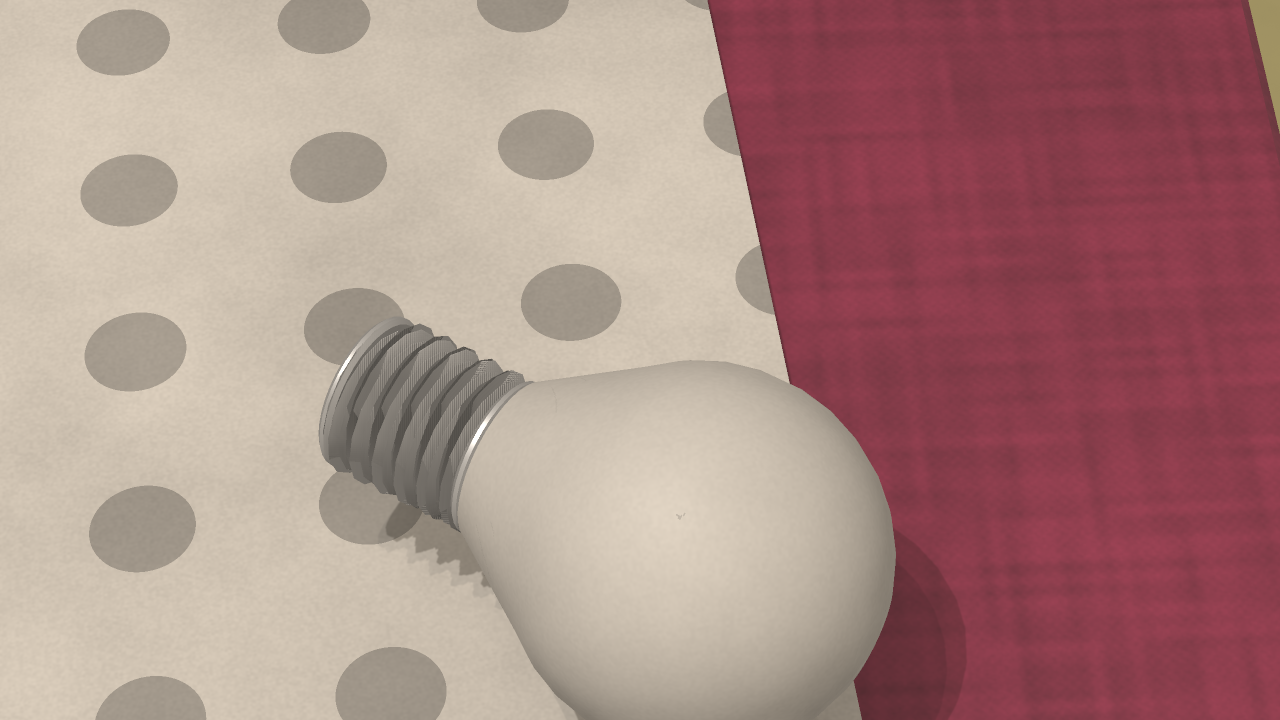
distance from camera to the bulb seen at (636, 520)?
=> 41 cm
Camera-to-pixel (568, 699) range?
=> 42 cm
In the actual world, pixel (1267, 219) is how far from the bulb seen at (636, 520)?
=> 16 cm
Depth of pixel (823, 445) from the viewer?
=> 42 cm
